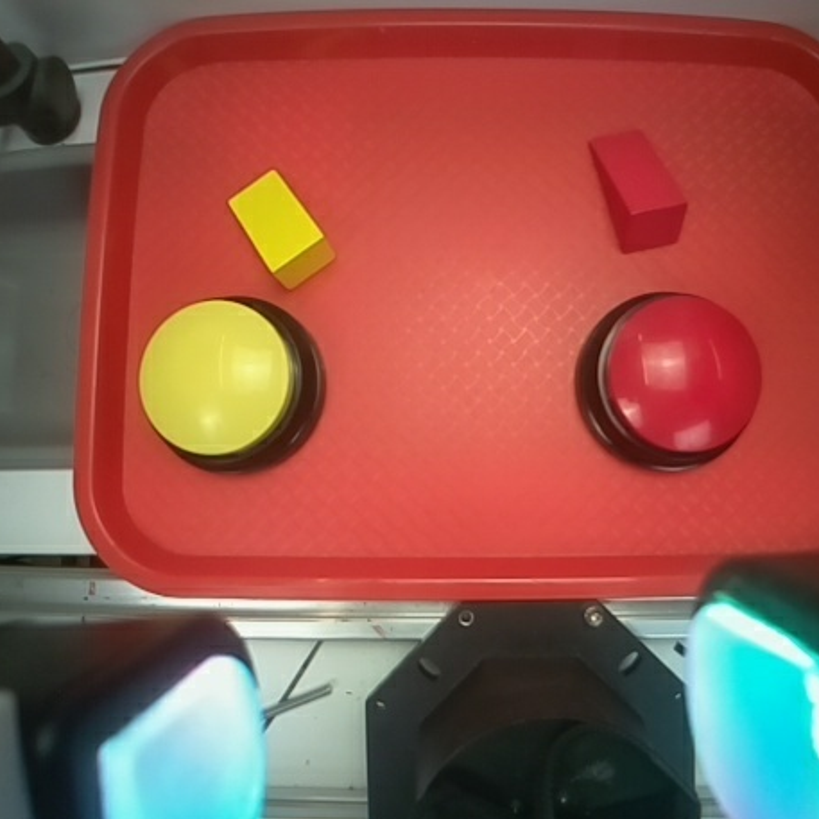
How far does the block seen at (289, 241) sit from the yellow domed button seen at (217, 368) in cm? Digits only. 7.1
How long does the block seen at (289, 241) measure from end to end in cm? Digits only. 5.4
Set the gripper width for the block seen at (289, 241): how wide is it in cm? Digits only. 3.0
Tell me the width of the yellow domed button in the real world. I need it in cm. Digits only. 6.9
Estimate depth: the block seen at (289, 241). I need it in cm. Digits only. 27.8
